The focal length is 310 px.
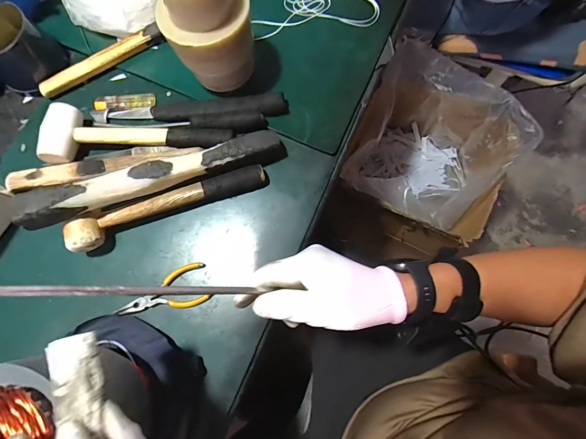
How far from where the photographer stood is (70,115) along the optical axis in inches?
17.38

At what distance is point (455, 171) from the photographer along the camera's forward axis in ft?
3.157

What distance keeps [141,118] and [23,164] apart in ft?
0.628

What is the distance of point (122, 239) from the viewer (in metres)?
0.429

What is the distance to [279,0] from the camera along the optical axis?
1.676 feet

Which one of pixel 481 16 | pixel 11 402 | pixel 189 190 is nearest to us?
pixel 11 402

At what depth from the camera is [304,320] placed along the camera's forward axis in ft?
0.886

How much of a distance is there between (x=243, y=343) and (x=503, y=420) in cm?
26.6

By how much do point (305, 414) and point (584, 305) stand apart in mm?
467

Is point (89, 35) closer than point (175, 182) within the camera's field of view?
No

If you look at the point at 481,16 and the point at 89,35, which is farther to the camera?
the point at 481,16

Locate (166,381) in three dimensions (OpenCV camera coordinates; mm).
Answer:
(-146, 187, 362)

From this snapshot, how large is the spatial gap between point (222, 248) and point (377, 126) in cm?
61.5

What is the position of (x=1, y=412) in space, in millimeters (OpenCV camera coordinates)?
(-203, 134, 218)

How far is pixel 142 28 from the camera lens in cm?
48.7

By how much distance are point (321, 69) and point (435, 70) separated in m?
0.451

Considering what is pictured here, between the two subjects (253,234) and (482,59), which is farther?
(482,59)

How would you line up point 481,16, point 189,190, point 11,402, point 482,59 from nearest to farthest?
point 11,402
point 189,190
point 481,16
point 482,59

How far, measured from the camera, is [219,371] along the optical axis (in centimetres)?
38.1

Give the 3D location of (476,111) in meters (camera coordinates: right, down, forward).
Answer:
(0.481, -0.283, 0.824)

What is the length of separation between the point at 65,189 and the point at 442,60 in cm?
82.8

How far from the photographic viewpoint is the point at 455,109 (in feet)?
2.736

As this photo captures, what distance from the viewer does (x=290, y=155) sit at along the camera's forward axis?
1.456 ft
